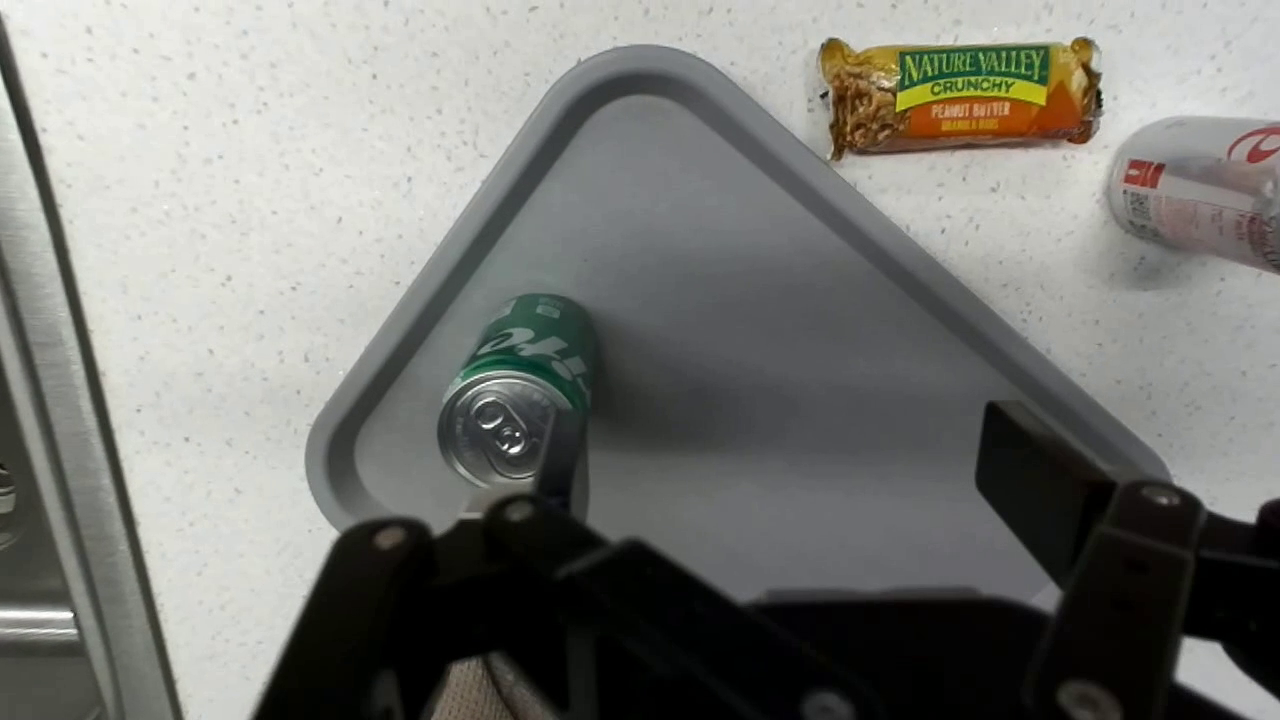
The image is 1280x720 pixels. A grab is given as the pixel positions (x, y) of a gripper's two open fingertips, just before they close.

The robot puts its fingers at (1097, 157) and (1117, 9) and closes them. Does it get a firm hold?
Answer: No

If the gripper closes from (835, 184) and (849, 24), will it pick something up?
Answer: No

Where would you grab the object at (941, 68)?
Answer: [[953, 167], [965, 20]]

